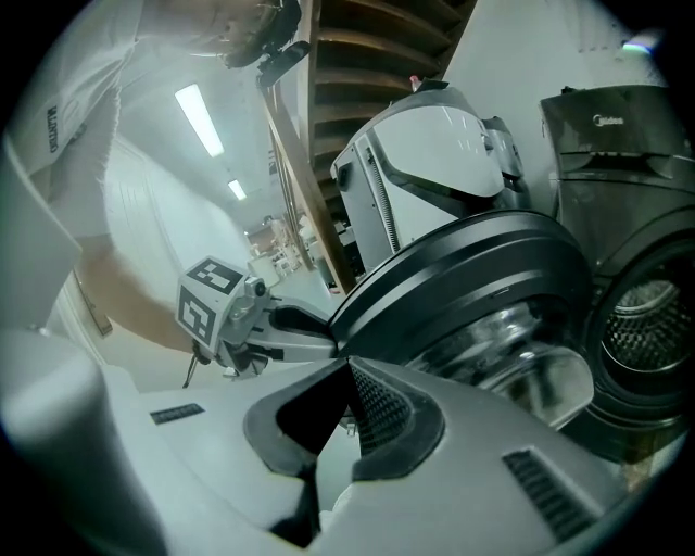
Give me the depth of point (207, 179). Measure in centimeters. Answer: roughly 209.9 centimeters
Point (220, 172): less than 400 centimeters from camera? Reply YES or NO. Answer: YES
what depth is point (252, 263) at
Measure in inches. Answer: roughly 126.5 inches
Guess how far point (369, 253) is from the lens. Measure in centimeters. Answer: roughly 82.6 centimeters
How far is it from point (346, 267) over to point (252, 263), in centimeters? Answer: roughly 270.8 centimeters
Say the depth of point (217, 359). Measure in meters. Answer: roughly 0.143 meters
